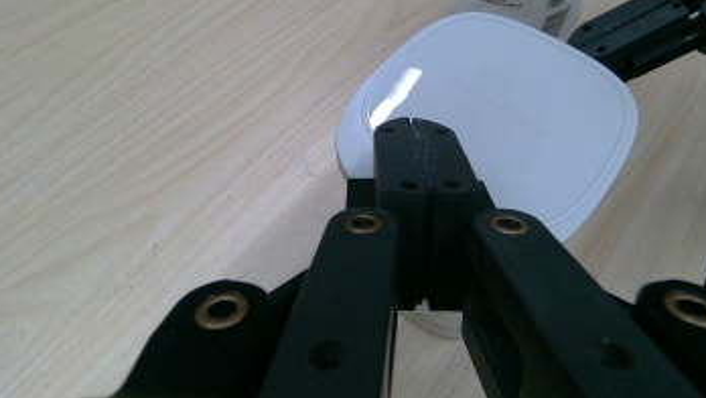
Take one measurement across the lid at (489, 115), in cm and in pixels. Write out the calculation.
Actual span ≈ 7.0 cm
Endpoints: (365, 79), (626, 156)
Span in pixels = √((626 − 365)² + (156 − 79)²) = 272 px
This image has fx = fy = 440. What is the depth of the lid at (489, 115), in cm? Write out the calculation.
Distance from the camera = focal length × actual span / span in pixels = 440 × 7.0 / 272 = 11.3 cm
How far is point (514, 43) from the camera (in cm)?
13.7
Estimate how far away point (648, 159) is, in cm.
27.0
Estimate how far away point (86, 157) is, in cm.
25.0
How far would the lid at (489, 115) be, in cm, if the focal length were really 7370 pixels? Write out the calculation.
Distance from the camera = focal length × actual span / span in pixels = 7370 × 7.0 / 272 = 189.7 cm
